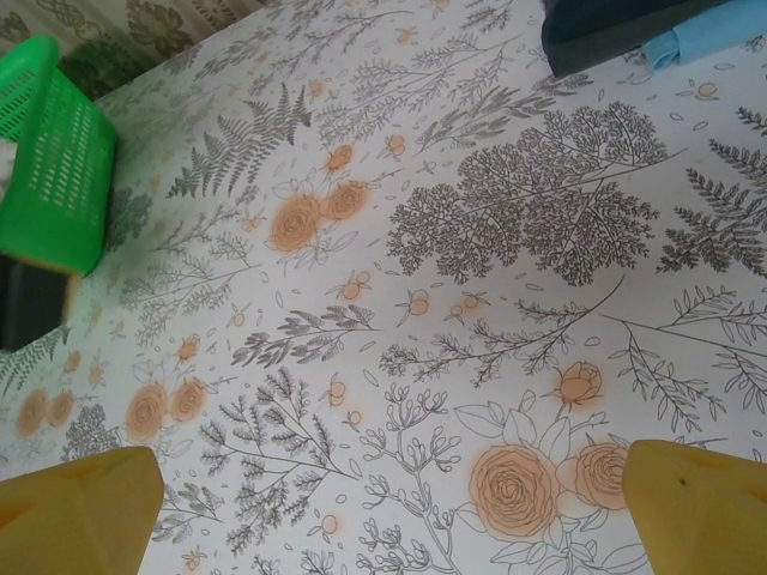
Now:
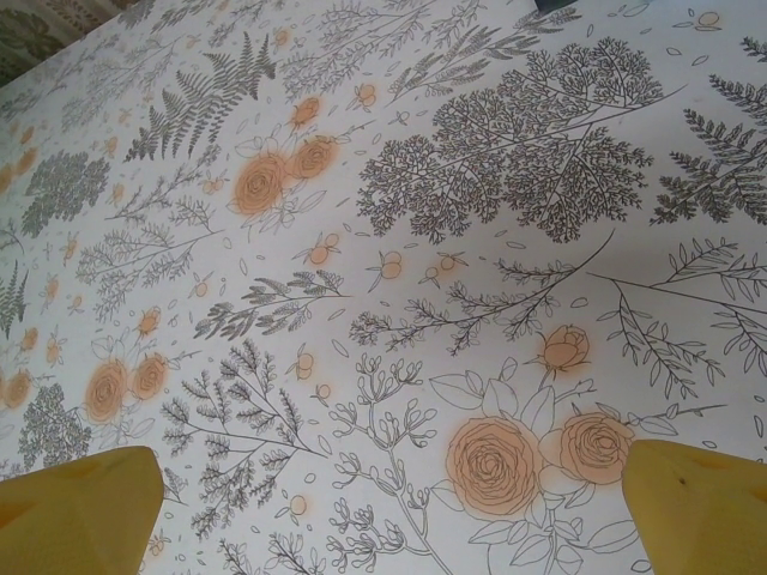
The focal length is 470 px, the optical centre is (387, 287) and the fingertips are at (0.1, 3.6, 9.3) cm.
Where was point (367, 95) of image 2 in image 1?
[396, 145]
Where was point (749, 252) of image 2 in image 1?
[746, 299]
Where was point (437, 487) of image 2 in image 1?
[461, 509]
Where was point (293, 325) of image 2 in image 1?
[326, 355]
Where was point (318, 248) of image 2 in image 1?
[350, 284]
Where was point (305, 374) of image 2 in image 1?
[337, 401]
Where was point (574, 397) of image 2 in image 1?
[588, 428]
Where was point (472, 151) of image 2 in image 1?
[494, 200]
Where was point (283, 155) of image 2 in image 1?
[317, 197]
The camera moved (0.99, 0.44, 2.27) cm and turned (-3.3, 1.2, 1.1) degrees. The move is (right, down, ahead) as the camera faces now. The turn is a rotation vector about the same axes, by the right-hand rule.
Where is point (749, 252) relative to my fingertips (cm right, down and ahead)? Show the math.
In image 1: (746, 299)
Lens distortion: small
Without the rotation = (746, 299) rotated by (3.3, -1.2, -1.1) degrees = (731, 265)
Disparity in x = 731 - 749 = -18 px
Pixels from centre = 731 - 387 = 344 px
Depth = (focal length * move right - pixels from centre * move ahead) / disparity = (470 * 0.99 - 344 * 2.27) / (-18) = (465.3 - 780.88) / (-18) = -315.58 / (-18) = 17.5 cm
Right of the camera ≈ 13.7 cm
Down from the camera ≈ -1.3 cm
Offset = (right, down, depth) - fingertips = (13.7, -1.3, 17.5) - (0.1, 3.6, 9.3) = (13.6, -4.9, 8.2) cm
Between the fingers? no
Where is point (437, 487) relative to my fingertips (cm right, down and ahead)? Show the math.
In image 1: (461, 509)
Lens distortion: small
Without the rotation = (461, 509) rotated by (3.3, -1.2, -1.1) degrees = (453, 475)
Disparity in x = 453 - 437 = 16 px
Pixels from centre = 453 - 387 = 66 px
Depth = (focal length * move right - pixels from centre * move ahead) / disparity = (470 * 0.99 - 66 * 2.27) / 16 = (465.3 - 149.82) / 16 = 315.48 / 16 = 19.7 cm
Right of the camera = (x - centre x) * depth / focal length = (437 - 387) * 19.7 / 470 = 2.1 cm
Down from the camera = (y - centre y) * depth / focal length = (487 - 287) * 19.7 / 470 = 8.4 cm
Offset = (right, down, depth) - fingertips = (2.1, 8.4, 19.7) - (0.1, 3.6, 9.3) = (2.0, 4.8, 10.4) cm
Between the fingers? no
